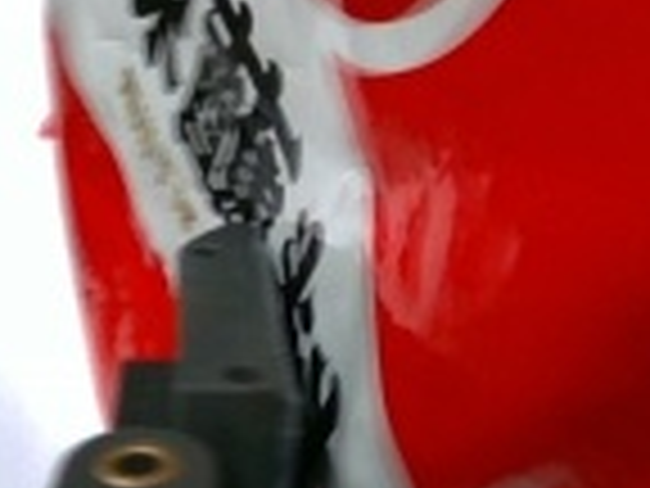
viewer distance to the spot at pixel 246,485:
76 millimetres
camera-to-spot at pixel 11,142 distance:
313 millimetres
depth reading for the spot at pixel 78,368:
245 millimetres
the spot at pixel 38,440 z-depth:
228 millimetres
point-to-point distance the spot at pixel 38,440–the spot at pixel 11,142:
122 millimetres
distance the spot at pixel 246,485 to the spot at pixel 78,368:
178 millimetres
